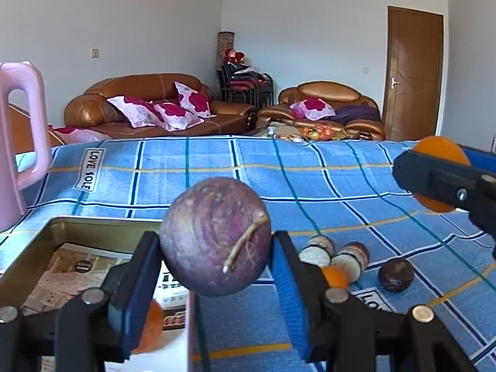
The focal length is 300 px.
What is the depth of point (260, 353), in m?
0.18
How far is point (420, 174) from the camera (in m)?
0.11
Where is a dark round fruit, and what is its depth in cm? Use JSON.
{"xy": [214, 233], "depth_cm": 10.2}
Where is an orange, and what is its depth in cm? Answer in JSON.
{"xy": [154, 321], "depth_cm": 18.1}
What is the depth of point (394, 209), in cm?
39.1
